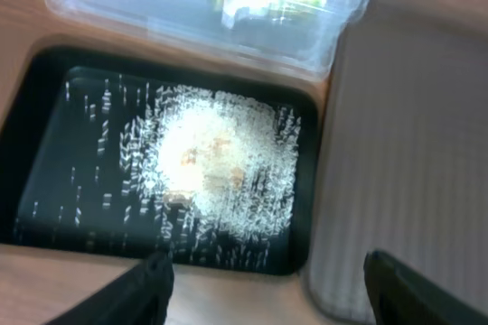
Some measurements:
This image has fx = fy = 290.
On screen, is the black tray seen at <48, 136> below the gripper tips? Nope.
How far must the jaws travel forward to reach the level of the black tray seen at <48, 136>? Roughly 189 millimetres ahead of the tips.
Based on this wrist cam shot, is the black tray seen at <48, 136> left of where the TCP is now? Yep
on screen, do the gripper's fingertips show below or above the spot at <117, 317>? In the image, the gripper's fingertips are above the spot at <117, 317>.
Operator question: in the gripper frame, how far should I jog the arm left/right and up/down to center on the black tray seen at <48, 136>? Shift 208 millimetres left and 27 millimetres down.
